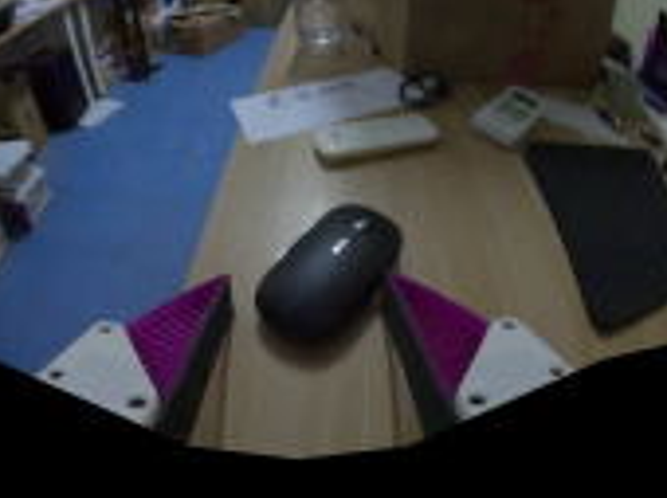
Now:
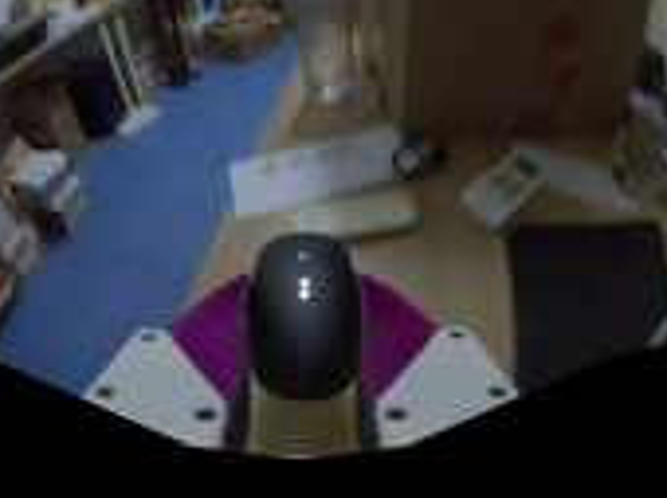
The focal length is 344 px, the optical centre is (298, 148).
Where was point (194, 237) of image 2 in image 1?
[163, 224]
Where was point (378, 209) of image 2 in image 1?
[400, 126]
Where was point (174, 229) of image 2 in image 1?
[142, 217]
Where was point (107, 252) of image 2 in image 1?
[74, 245]
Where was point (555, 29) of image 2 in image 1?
out of view
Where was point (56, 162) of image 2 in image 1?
[20, 151]
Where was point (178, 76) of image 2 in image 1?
[139, 69]
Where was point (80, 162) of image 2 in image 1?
[41, 155]
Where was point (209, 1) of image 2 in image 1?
out of view
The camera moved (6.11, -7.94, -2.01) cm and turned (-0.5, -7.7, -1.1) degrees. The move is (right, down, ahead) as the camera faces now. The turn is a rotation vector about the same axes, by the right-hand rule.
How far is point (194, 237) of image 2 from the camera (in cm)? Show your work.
In image 1: (163, 224)
Lens distortion: too large to triangulate
Depth by eye ≈ 123.9 cm
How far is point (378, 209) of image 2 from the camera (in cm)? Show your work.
In image 1: (400, 126)
Lens distortion: small
Corrected for the turn = (400, 126) rotated by (0.5, 7.7, 1.1) degrees = (453, 124)
Shift in y = 124 - 209 = -85 px
Pixels from centre = 124 - 148 = -24 px
Depth = (focal length × move down - pixels from centre × move ahead) / shift = (344 × (-7.94) - (-24) × (-2.01)) / (-85) = (-2731.36 - 48.24) / (-85) = -2779.6 / (-85) = 32.7 cm
